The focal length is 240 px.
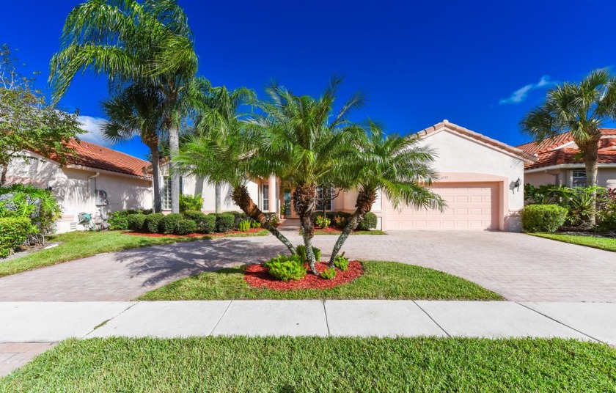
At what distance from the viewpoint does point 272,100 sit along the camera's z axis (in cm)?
531

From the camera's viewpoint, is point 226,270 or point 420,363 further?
point 226,270

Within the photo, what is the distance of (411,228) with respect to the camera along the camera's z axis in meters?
12.8

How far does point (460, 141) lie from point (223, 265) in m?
12.6

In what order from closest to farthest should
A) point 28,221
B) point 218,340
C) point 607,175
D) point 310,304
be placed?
point 218,340
point 310,304
point 28,221
point 607,175

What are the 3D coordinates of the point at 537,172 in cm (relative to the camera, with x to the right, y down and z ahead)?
(1371, -143, 1461)

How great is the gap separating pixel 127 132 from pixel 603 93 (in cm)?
2254

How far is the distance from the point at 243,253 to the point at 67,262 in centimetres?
490

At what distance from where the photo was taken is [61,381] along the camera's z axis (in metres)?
2.45

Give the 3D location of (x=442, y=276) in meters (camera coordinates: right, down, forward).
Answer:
(3.05, 1.80, 5.54)

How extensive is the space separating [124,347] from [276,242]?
6.79 metres

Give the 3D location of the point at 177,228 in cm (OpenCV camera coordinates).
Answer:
(-614, 150, 1146)

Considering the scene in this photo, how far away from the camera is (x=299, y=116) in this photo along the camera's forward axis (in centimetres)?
493

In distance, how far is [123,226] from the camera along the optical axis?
42.2 ft

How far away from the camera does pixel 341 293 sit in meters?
4.55

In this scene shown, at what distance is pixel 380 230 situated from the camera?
1237cm

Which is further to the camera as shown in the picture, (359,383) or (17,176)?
(17,176)

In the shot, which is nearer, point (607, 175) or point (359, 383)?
point (359, 383)

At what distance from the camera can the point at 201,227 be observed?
11.9 meters

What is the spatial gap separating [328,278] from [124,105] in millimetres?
13063

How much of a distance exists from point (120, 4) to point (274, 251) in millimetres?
11817

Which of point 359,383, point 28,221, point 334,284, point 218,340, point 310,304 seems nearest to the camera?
point 359,383

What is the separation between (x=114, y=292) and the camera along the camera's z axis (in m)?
4.88
